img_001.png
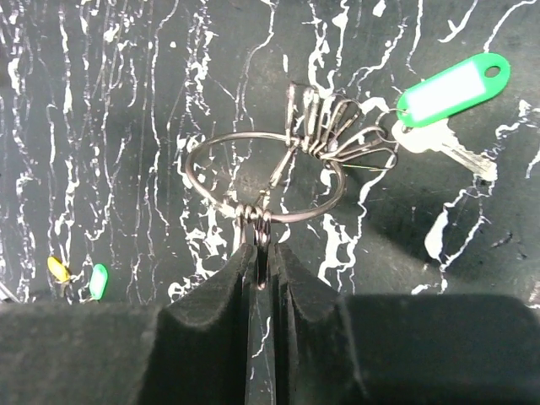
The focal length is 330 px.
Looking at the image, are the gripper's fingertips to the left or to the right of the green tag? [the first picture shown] left
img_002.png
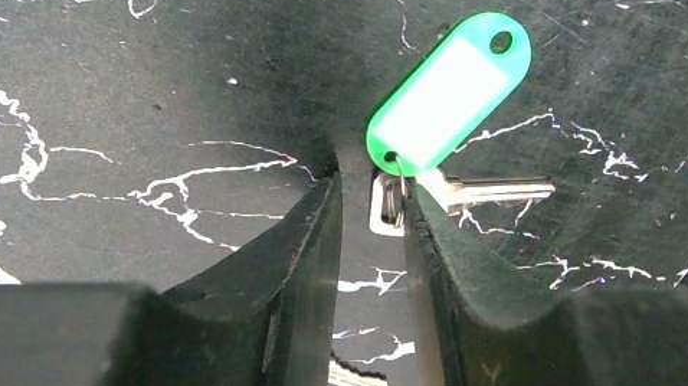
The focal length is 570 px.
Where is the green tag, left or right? right
